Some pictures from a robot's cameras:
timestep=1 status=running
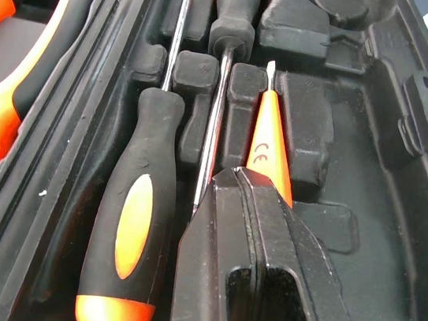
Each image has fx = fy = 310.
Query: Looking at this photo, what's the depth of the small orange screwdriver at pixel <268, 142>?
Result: It's about 112 mm away.
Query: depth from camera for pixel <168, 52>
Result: The camera is 145 mm from pixel <168, 52>.
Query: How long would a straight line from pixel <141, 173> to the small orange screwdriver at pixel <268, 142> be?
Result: That's roughly 46 mm.
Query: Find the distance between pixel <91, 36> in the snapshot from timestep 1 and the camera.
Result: Pixel <91, 36> in the snapshot from timestep 1 sits about 122 mm away.
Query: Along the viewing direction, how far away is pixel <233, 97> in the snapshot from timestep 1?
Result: The depth is 122 mm.
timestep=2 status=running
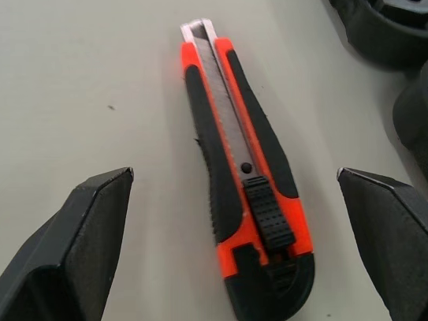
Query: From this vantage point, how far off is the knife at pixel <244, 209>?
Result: Around 124 mm.
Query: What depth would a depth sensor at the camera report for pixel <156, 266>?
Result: Looks like 123 mm.
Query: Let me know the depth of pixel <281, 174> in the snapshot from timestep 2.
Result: Roughly 132 mm from the viewpoint.
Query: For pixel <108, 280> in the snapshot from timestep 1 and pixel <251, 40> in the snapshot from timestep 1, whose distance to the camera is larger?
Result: The more distant is pixel <251, 40> in the snapshot from timestep 1.
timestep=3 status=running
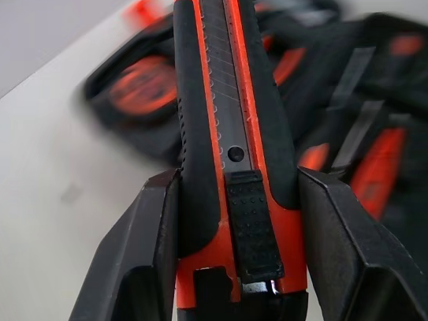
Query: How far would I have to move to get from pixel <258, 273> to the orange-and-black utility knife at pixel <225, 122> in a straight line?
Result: roughly 47 mm
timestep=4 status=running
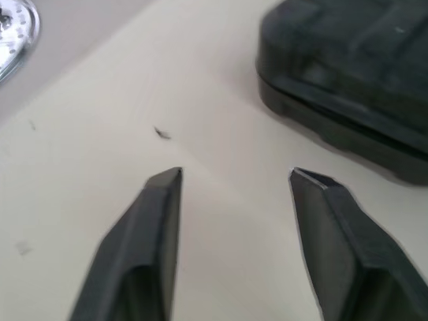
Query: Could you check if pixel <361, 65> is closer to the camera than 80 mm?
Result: No
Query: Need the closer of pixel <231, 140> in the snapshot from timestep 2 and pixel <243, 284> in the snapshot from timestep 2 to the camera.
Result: Pixel <243, 284> in the snapshot from timestep 2 is nearer.
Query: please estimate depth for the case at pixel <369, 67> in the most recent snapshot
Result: Maybe 153 mm.
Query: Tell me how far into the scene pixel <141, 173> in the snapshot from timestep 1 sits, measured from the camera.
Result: Estimated at 96 mm.
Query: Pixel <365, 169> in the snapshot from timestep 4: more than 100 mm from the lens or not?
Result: Yes
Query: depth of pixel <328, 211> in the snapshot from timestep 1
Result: The camera is 121 mm from pixel <328, 211> in the snapshot from timestep 1.
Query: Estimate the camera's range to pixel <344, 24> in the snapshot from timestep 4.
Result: Somewhere near 167 mm.
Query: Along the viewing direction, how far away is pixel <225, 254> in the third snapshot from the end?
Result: Pixel <225, 254> in the third snapshot from the end sits about 119 mm away.
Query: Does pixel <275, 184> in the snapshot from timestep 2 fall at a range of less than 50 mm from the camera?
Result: No
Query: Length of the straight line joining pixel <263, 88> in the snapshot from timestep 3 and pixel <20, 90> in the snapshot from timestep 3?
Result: I'd say 244 mm.
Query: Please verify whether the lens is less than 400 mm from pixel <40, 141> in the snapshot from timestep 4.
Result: Yes
